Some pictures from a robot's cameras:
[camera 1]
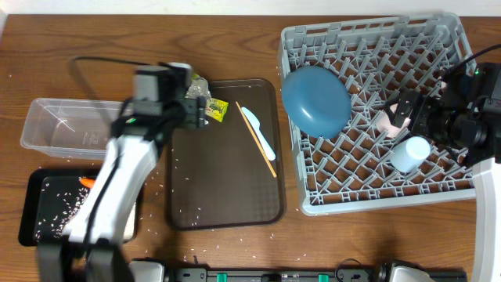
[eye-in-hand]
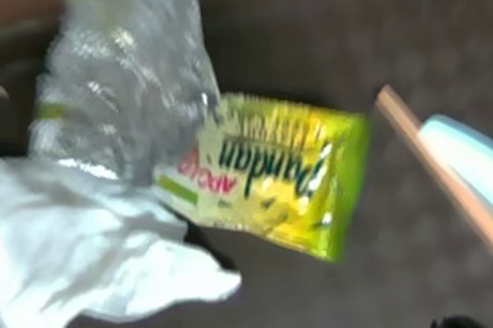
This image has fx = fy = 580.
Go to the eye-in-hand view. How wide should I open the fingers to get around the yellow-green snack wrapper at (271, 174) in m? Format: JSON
{"value_m": 0.070}

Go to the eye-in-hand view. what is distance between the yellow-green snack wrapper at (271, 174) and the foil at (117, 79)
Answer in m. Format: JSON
{"value_m": 0.069}

